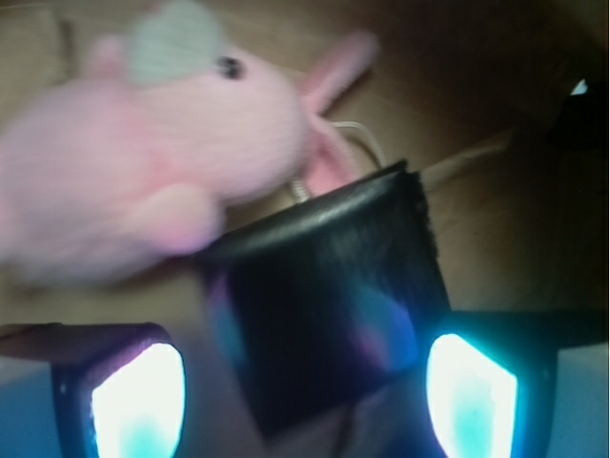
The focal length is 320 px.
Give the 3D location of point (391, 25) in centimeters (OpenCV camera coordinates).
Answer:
(3.1, -6.3, 9.2)

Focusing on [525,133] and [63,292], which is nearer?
[63,292]

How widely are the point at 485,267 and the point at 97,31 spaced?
133 mm

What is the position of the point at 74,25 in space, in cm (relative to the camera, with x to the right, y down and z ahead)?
(-6.3, -6.1, 8.4)

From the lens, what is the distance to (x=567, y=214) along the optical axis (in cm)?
9.1

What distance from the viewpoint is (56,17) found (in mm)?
83

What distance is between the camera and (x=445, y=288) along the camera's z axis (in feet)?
0.288

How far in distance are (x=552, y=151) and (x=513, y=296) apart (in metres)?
0.048

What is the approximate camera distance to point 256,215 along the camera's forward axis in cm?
8.2

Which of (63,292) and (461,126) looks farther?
(461,126)

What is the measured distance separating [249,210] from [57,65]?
0.069 meters

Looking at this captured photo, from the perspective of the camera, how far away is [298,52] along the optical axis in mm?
91

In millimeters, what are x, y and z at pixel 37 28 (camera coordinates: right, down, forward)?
(-75, -61, 82)

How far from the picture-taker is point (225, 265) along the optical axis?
7.7cm

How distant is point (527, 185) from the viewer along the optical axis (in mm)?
94

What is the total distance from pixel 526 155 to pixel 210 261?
0.101 meters

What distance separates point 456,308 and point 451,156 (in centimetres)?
4.5

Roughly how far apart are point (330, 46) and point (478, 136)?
0.176 ft

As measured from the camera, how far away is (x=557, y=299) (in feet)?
0.299

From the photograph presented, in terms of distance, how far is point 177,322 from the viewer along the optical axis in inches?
3.03
